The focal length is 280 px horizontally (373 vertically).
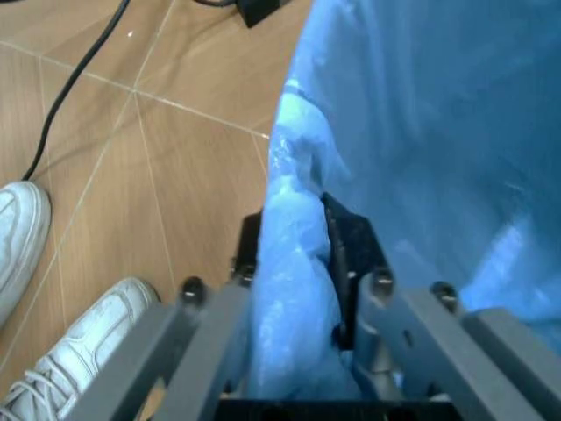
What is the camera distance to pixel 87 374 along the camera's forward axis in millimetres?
270

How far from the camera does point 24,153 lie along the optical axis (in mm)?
412

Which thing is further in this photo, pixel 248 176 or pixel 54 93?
pixel 54 93

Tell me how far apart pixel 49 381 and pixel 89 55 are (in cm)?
26.4

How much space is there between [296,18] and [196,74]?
15.3cm

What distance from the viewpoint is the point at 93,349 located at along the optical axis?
10.97 inches

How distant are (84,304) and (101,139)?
174 mm

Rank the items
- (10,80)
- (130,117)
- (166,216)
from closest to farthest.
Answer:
1. (166,216)
2. (130,117)
3. (10,80)

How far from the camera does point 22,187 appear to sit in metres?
0.354

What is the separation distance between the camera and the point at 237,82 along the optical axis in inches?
15.28

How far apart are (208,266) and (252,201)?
7.7 cm

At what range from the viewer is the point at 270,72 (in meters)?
0.384

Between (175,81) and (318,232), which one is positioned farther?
(175,81)

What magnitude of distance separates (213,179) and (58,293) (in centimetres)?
22.0

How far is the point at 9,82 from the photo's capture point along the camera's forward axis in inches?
18.07

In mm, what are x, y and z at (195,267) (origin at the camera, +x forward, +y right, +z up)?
(329, -99, -50)

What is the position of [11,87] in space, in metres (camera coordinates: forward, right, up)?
(0.455, -0.438, 0.147)

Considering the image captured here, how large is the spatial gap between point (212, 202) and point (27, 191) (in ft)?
0.779

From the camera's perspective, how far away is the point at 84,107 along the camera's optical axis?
0.421 meters

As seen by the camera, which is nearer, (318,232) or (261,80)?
(318,232)

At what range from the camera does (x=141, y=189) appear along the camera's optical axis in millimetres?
368

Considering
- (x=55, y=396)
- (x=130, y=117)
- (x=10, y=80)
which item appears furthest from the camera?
(x=10, y=80)

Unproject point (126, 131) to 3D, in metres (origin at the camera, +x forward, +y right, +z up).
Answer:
(0.396, -0.218, 0.082)
